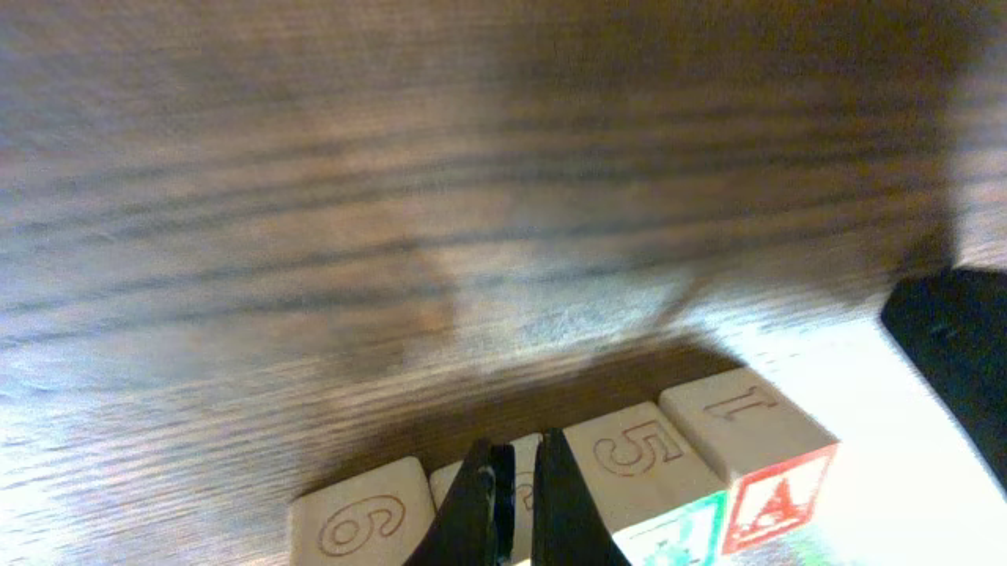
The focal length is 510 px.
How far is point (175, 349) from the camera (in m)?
0.089
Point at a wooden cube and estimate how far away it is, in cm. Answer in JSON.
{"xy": [655, 488], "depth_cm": 11.4}
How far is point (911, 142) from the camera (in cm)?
12.5
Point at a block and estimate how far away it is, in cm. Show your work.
Location: (767, 448)
Opposite edges: (727, 373), (793, 529)
Span in pixels = √((793 - 727)² + (529 - 373)²) = 169 px
True span ≈ 4.2 cm
Depth = focal length · true span / span in pixels = 510 · 4.2 / 169 = 12.7 cm
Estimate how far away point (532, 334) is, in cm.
11.4
